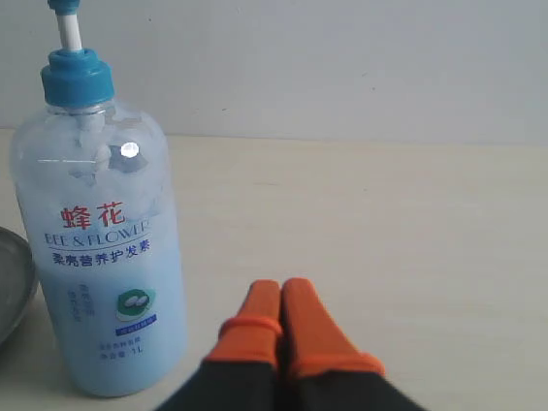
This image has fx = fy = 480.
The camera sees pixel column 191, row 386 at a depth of 0.075 m.
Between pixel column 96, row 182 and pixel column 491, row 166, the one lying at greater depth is pixel column 491, row 166.
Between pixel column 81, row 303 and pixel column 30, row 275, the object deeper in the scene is pixel column 30, row 275.
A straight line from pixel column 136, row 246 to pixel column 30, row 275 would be 0.207 m long.
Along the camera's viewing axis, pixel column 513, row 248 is 0.474 m out.
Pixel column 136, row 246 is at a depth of 0.278 m.
